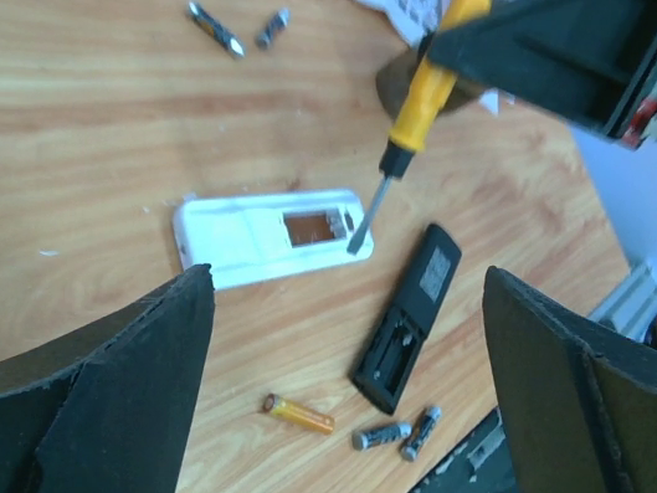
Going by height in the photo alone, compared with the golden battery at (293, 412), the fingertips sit higher.
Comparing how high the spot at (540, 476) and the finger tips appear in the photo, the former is lower.
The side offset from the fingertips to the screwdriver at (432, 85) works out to 1.4 inches right.
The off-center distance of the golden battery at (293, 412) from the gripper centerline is 1.2 inches left.
